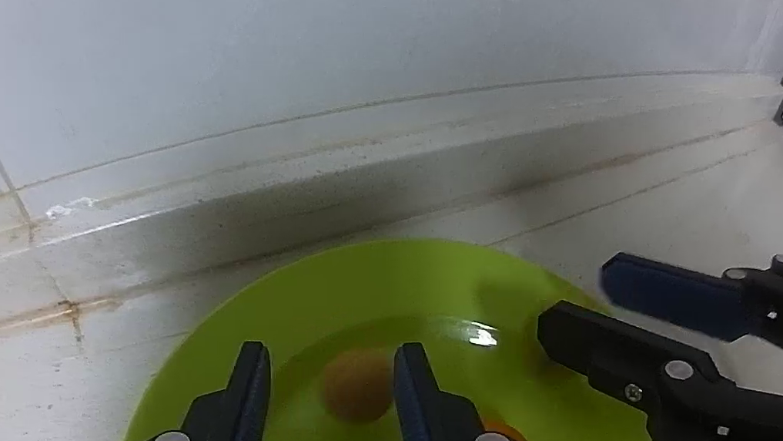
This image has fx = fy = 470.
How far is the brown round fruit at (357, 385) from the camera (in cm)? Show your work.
Real size ≈ 2.8 cm
Endpoints: (357, 348), (357, 423)
Size in the image = 423 - 348 = 75 px
Depth = focal length · real size / size in the image = 470 · 2.8 / 75 = 17.5 cm
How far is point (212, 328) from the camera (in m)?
0.170
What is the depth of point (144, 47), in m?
0.139
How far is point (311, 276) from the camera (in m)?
0.189
